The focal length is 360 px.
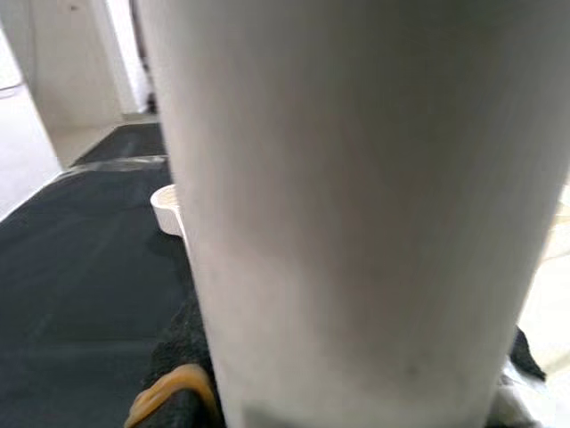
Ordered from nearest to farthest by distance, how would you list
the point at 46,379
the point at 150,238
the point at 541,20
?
the point at 541,20 < the point at 46,379 < the point at 150,238

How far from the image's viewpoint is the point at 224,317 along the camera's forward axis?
0.197 ft

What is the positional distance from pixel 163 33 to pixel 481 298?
56 mm

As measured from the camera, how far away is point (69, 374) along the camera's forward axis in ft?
0.797

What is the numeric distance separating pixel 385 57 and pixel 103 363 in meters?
0.279

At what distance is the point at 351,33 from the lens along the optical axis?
3.8 cm

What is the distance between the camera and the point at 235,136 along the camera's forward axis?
0.150ft

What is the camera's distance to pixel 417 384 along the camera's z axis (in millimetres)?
58

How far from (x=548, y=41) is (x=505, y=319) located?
0.041 m

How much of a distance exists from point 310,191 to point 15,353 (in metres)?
0.311

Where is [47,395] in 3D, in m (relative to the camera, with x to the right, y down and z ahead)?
(-0.153, 0.119, 0.230)

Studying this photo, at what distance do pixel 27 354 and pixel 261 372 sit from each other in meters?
0.280

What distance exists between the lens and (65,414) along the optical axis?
0.720 ft

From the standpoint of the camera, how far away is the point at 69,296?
0.308m

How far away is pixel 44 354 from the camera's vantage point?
0.845 ft

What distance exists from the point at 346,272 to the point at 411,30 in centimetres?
3.0

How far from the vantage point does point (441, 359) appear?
0.183 ft

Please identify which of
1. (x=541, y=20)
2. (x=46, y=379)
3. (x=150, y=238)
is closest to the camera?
(x=541, y=20)

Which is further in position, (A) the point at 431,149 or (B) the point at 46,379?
(B) the point at 46,379

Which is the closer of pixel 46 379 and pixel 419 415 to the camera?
pixel 419 415

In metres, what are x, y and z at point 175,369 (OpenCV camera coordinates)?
(-0.020, 0.028, 0.063)

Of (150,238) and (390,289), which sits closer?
(390,289)

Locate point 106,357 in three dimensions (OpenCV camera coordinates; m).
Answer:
(-0.127, 0.105, 0.253)
